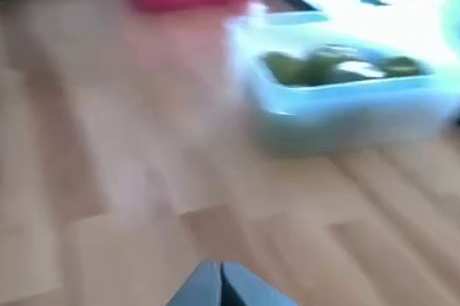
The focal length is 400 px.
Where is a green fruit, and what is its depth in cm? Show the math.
Pixel: (399, 66)
Endpoints: (379, 66), (422, 66)
Span in pixels = 422 − 379 = 43 px
True span ≈ 3.9 cm
Distance from the camera = focal length × true span ÷ span in pixels = 400 × 3.9 ÷ 43 = 36.3 cm
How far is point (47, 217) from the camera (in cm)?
27.7
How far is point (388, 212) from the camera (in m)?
0.29
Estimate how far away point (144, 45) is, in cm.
45.5
